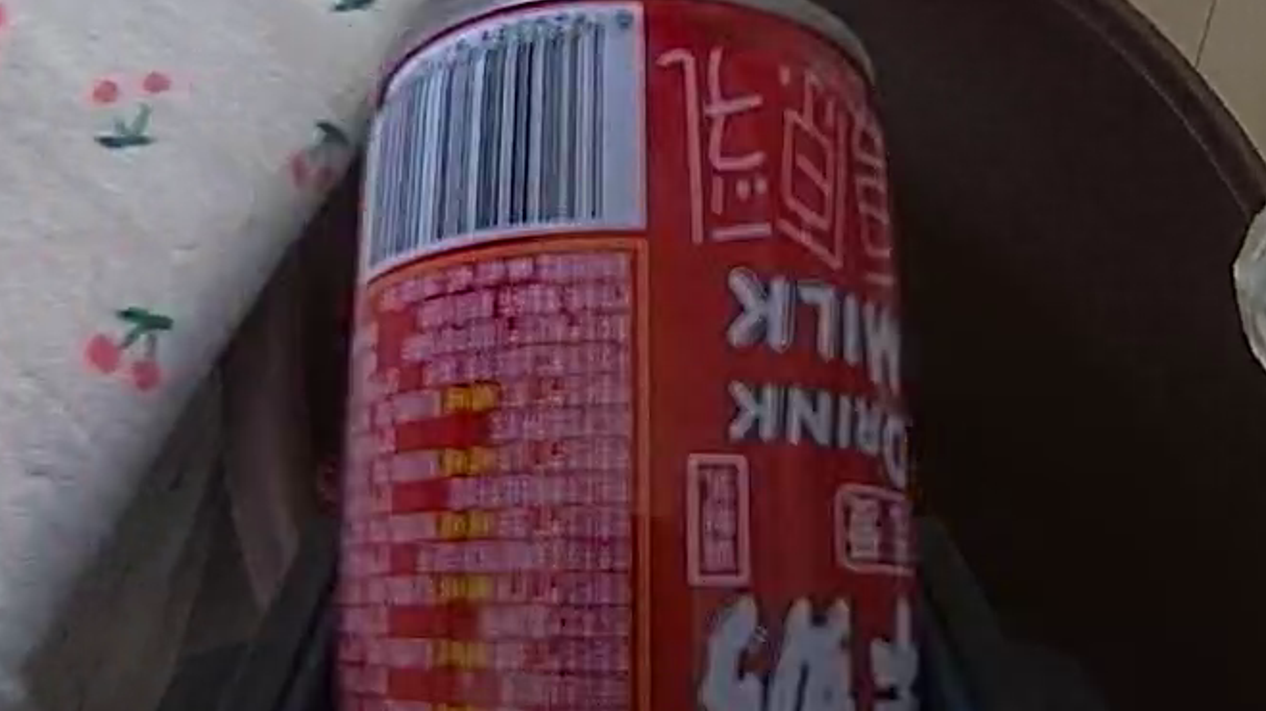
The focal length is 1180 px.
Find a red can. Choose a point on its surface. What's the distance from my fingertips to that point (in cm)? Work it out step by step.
Where the fingertips would meet: at (620, 561), depth ≈ 13.1 cm
Red can: at (627, 452), depth ≈ 8.3 cm
Ahead = object depth − fingertip depth = 8.3 − 13.1 = -4.8 cm
Right of the fingertips ≈ 0.1 cm
Down from the fingertips ≈ -2.1 cm
Straight-line distance = √(ahead² + right² + down²) = √((-4.8)² + 0.1² + (-2.1)²) = 5.2 cm
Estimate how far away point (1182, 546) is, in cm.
28.9
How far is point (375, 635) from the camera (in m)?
0.086
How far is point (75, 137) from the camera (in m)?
0.146
